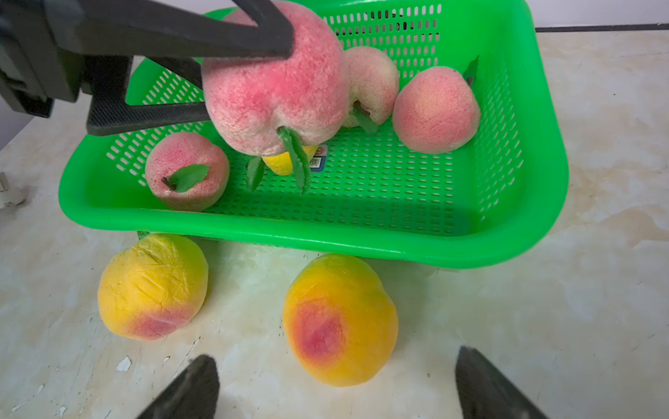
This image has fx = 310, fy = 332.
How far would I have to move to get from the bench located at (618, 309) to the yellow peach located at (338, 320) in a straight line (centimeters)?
19.6 centimeters
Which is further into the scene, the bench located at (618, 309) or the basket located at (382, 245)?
The bench
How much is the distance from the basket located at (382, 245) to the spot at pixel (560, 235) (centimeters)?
17.1 centimeters
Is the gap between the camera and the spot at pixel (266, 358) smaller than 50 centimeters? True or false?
True
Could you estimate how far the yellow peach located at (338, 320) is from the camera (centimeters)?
18.3 centimeters
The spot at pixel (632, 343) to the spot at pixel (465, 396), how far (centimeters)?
19.4 centimeters
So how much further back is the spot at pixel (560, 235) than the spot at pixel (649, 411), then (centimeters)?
5.8 centimeters
